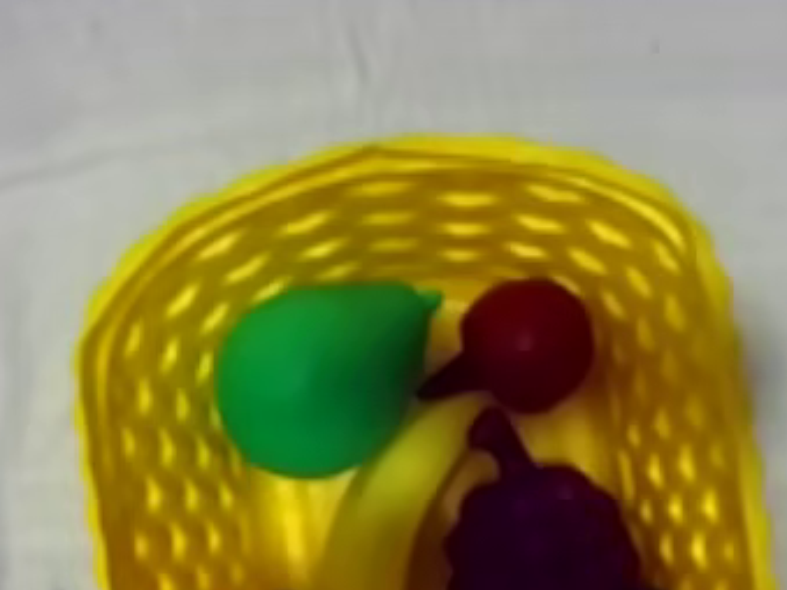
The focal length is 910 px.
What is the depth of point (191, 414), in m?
0.284
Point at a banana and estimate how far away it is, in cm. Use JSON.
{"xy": [377, 586], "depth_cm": 30.3}
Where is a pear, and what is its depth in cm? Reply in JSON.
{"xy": [316, 379], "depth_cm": 27.8}
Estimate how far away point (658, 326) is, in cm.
28.2
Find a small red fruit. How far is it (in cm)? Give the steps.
Pixel: (525, 342)
Edges: (461, 335), (590, 353)
Size in pixels = sqrt((590 - 461)^2 + (353 - 335)^2) = 130 px
Physical size ≈ 4.4 cm
Distance from the camera = focal length * physical size / size in pixels = 910 * 4.4 / 130 = 30.8 cm
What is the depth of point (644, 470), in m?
0.305
